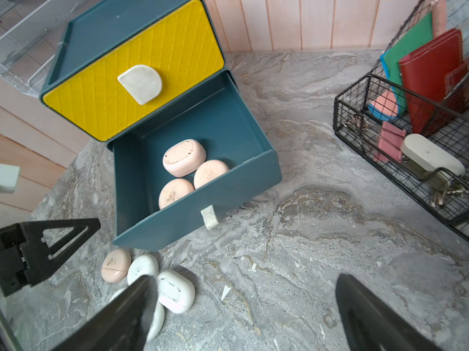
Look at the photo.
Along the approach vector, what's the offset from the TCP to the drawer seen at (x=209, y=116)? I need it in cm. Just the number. 26.1
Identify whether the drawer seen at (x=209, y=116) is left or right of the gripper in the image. left
